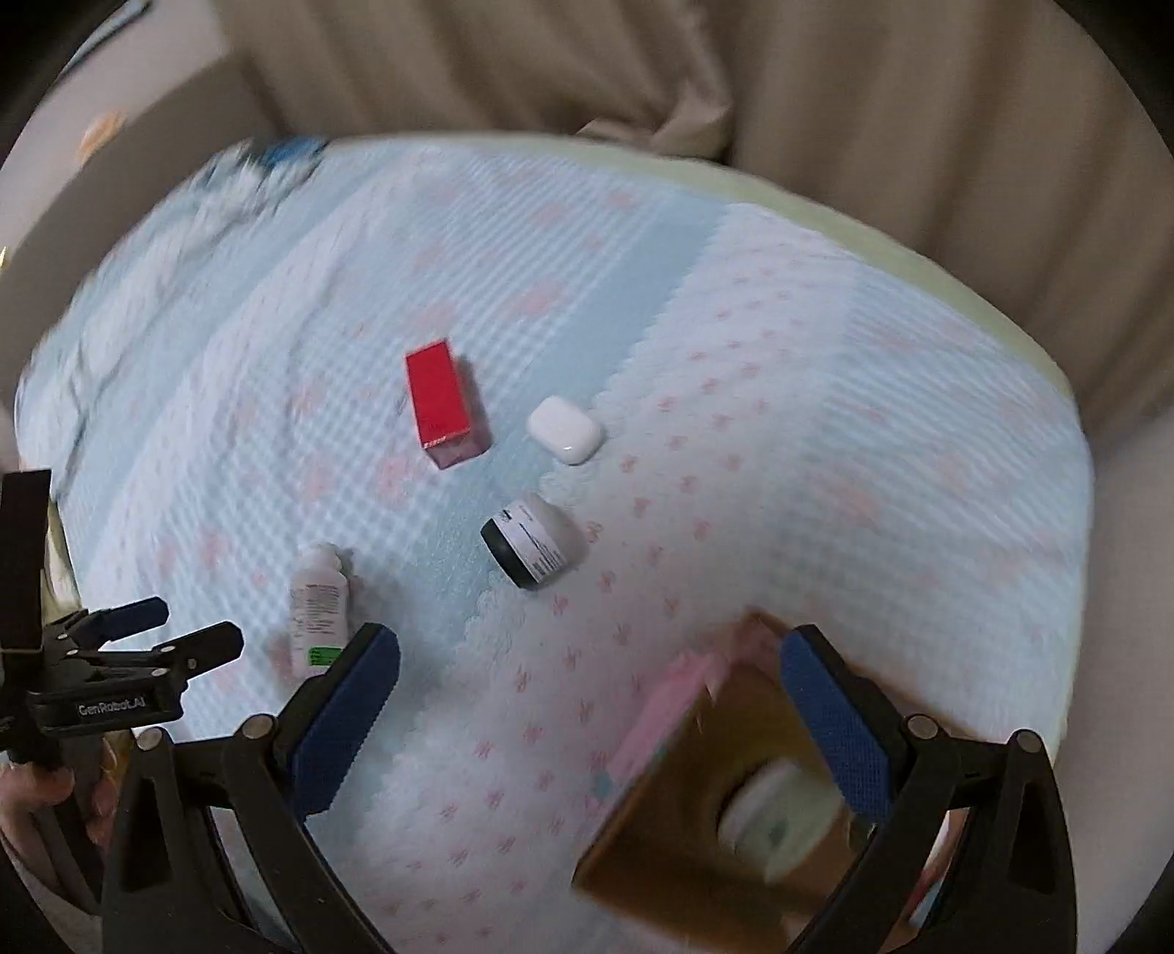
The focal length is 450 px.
Operator: What's the distance to the black-lidded jar from the camera position?
A: 54cm
B: 100cm
C: 29cm
Robot: C
Operator: What's the distance to the white earbud case from the camera position?
A: 35cm
B: 18cm
Robot: A
Operator: What's the distance to the red box from the camera position?
A: 22cm
B: 34cm
Robot: B
